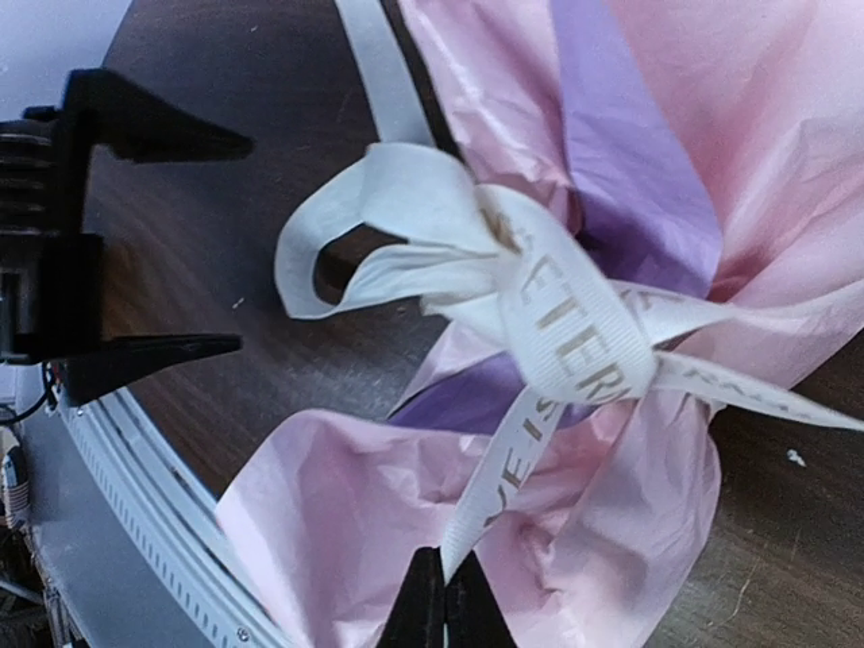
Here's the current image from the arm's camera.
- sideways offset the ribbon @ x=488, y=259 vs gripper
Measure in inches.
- It comes to 0.4 inches right.
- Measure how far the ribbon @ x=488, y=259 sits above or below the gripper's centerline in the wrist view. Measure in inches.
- 2.3 inches up in the wrist view.
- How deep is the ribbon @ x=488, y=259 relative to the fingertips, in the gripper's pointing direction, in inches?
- Close to 1.6 inches.
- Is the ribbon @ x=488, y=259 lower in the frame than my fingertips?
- No.
